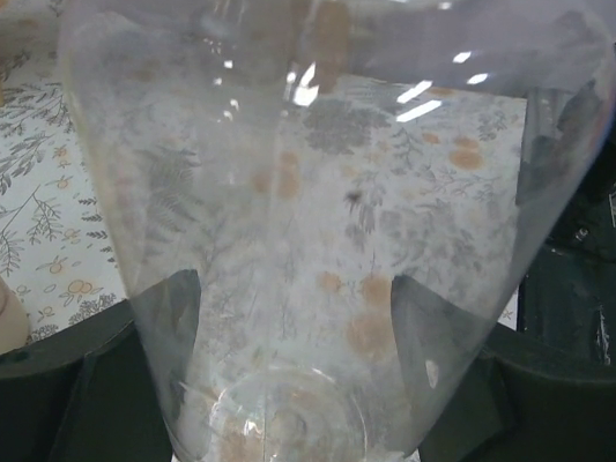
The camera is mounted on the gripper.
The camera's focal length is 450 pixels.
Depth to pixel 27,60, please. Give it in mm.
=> 487 millimetres
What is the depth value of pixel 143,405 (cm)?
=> 9.7 centimetres
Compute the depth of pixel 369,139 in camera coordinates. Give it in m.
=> 0.459 metres
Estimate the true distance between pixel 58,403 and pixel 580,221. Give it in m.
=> 0.483 metres
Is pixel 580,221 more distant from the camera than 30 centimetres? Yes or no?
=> yes
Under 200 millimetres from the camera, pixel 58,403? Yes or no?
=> yes
